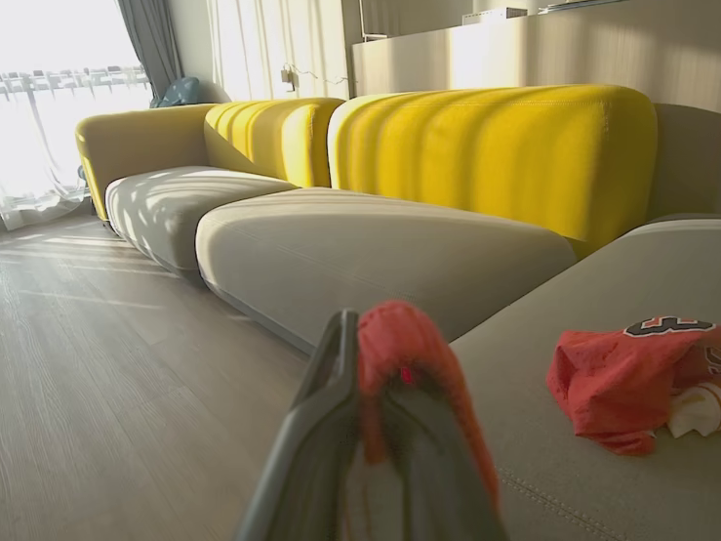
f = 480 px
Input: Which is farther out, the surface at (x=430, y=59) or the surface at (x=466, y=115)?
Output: The surface at (x=430, y=59)
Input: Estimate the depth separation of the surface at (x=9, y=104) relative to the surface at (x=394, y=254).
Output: 2.06 m
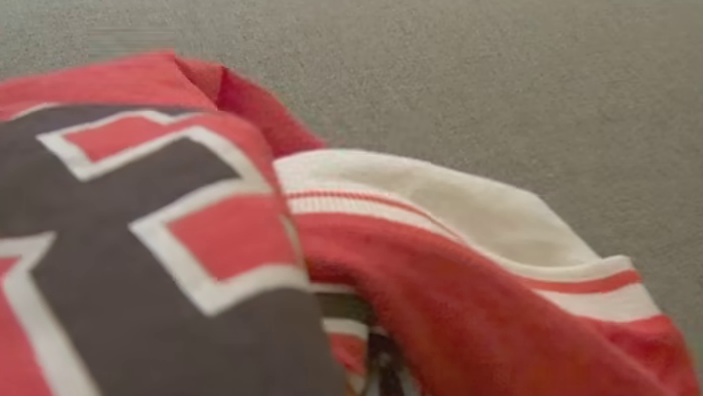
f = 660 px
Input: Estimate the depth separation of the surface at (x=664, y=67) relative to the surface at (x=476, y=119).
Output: 0.05 m
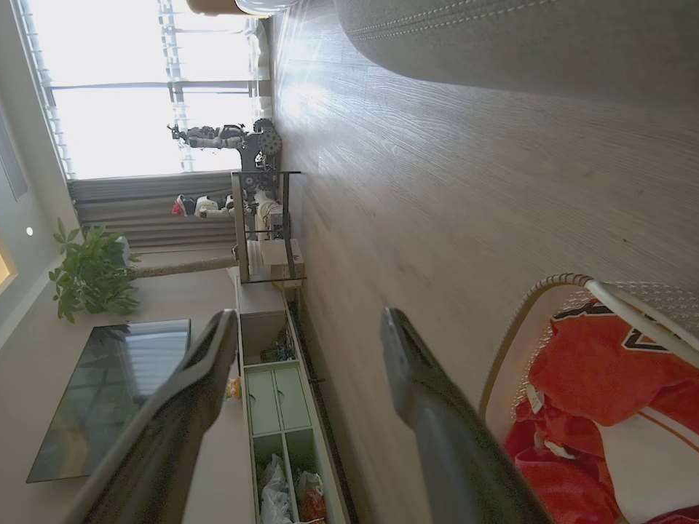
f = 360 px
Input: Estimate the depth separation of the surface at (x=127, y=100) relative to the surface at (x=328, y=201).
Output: 1.48 m
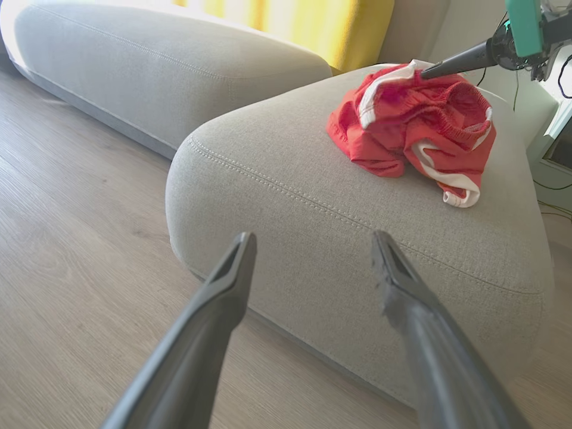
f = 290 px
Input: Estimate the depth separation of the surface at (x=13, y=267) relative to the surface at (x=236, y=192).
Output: 0.23 m
